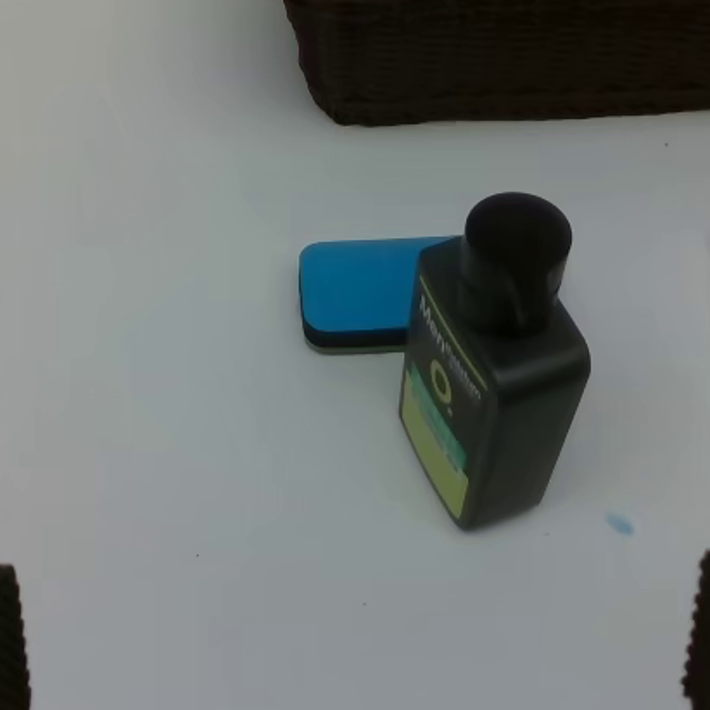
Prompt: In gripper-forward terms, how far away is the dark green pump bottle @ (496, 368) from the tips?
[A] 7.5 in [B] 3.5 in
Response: [A] 7.5 in

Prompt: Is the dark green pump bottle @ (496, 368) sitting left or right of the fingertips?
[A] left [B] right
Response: [B] right

